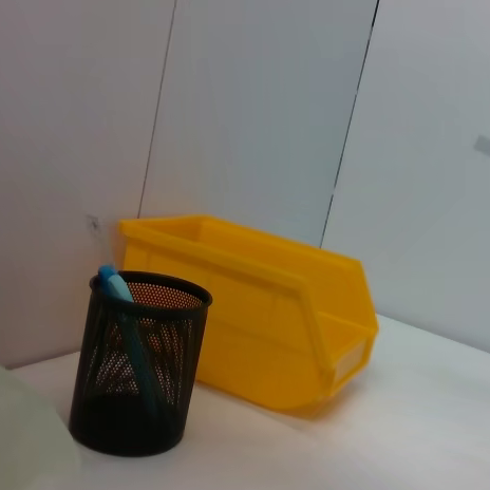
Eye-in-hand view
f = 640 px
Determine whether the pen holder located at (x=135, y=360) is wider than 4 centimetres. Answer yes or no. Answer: Yes
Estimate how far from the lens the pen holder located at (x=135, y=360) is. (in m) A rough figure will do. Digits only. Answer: 0.41
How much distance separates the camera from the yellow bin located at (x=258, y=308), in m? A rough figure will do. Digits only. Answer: 0.52
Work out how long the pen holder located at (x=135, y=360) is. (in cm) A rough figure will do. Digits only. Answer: 13
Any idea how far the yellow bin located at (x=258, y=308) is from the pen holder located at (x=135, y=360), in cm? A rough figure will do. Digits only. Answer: 13
